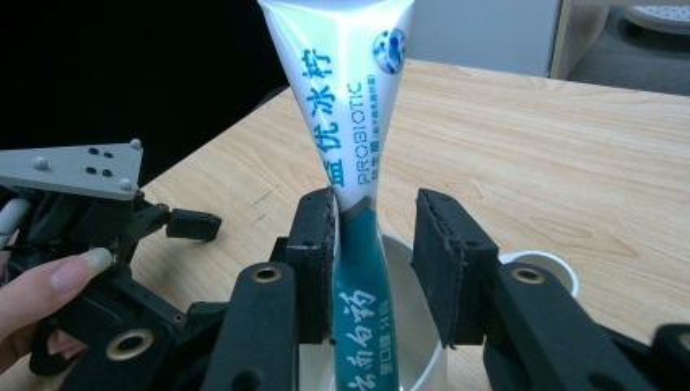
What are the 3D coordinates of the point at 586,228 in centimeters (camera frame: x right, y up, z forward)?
(16.0, -2.1, 23.1)

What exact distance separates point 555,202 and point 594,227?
0.095ft

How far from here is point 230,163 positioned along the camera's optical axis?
381mm

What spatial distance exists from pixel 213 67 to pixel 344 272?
142.8 cm

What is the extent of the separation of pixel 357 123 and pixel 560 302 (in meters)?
0.056

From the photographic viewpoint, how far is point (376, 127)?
0.087 meters

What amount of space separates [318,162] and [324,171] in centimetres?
1.8

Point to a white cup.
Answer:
[547, 266]

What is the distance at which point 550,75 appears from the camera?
124.1cm

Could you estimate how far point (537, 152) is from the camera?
29.0cm

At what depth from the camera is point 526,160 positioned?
0.943ft

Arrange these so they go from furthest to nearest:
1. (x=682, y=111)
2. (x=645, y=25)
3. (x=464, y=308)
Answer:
1. (x=645, y=25)
2. (x=682, y=111)
3. (x=464, y=308)

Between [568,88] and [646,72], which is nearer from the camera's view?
[568,88]

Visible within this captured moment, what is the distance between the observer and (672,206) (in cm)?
22.9

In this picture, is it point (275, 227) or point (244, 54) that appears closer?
point (275, 227)

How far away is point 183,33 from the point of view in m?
1.197

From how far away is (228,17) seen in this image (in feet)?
4.246

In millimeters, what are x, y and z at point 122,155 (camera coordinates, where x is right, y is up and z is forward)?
(-127, 24, 202)
